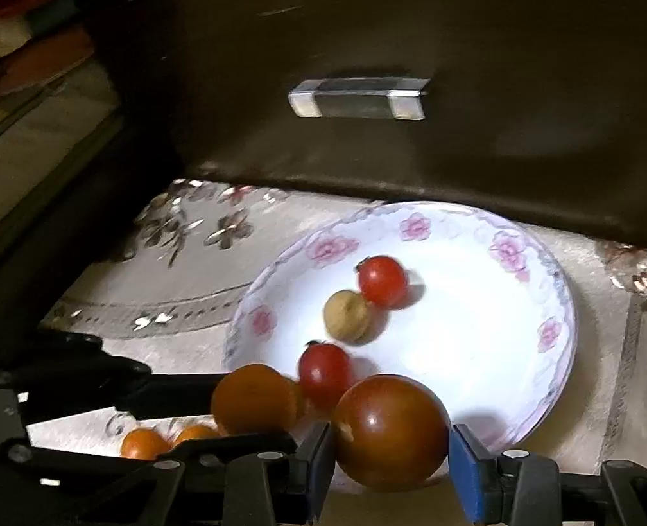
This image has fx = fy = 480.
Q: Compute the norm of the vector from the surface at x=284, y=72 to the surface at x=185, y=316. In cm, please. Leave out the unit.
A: 18.0
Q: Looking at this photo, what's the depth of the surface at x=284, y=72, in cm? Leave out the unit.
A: 30.5
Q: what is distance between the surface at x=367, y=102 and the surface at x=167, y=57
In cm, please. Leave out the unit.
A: 18.9
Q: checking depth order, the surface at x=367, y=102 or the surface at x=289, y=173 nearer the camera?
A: surface at x=367, y=102
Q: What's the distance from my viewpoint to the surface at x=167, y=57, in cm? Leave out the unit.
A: 34.9
